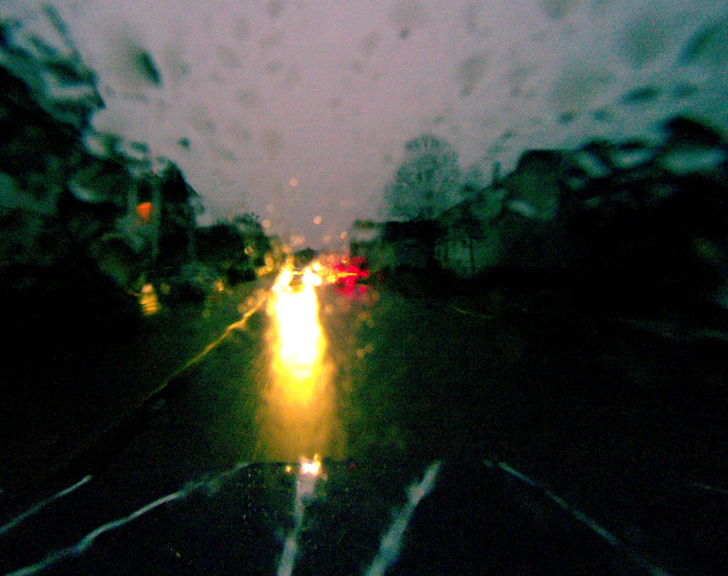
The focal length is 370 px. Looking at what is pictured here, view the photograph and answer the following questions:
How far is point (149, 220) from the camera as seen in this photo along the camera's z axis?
2473cm

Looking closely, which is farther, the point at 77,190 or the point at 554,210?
the point at 554,210

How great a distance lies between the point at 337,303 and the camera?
16.5m

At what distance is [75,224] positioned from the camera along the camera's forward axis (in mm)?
11933

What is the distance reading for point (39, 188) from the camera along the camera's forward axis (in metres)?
10.9

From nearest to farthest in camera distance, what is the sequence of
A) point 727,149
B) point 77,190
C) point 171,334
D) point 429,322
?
point 171,334
point 429,322
point 77,190
point 727,149

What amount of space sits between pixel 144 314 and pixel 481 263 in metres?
29.5

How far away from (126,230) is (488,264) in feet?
89.9

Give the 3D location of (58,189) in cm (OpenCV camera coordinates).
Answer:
(-1086, -347, 1183)

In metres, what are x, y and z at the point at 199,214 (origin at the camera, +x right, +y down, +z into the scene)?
(-14.30, -6.35, 30.58)

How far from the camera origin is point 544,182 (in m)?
24.7

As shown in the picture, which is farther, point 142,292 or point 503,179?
point 503,179

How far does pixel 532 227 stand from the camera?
2591 centimetres

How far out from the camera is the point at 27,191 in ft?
33.8

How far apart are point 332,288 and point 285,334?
18.0 metres

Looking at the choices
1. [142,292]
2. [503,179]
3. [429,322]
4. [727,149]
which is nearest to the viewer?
[142,292]

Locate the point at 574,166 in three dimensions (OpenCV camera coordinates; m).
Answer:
(12.73, -7.54, 24.90)

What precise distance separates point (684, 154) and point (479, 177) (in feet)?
41.2

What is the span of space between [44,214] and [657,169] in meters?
31.2

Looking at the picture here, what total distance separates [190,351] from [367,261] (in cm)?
6371

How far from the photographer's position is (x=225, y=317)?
11947mm

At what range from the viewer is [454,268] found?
35.6 meters

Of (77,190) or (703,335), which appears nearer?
(703,335)
